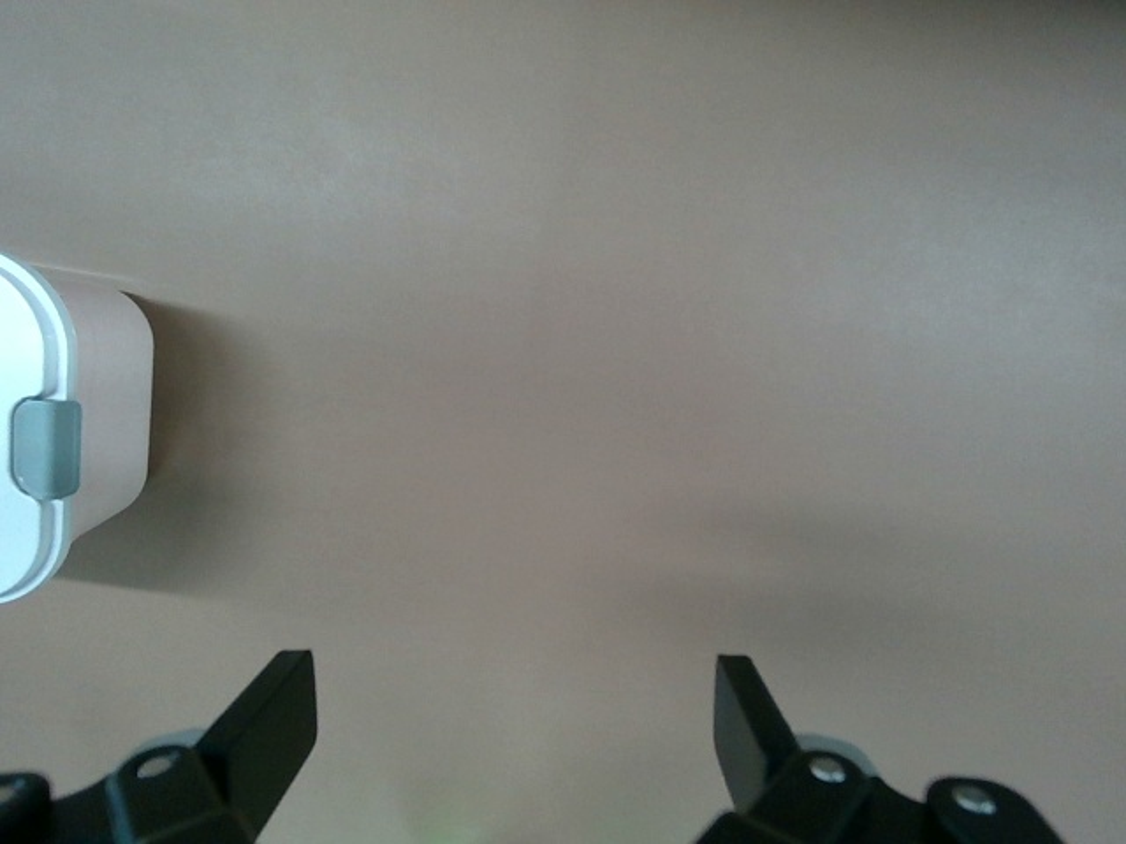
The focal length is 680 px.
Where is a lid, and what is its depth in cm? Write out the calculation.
Position in the image: (41, 414)
Opposite edges: (40, 276), (40, 584)
Size in the image = 584 − 276 = 308 px
Physical size ≈ 20.3 cm
Distance = focal length × physical size / size in the image = 680 × 20.3 / 308 = 44.8 cm
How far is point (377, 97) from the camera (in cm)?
54.1
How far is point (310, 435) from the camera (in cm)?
58.6
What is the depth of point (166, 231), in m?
0.559
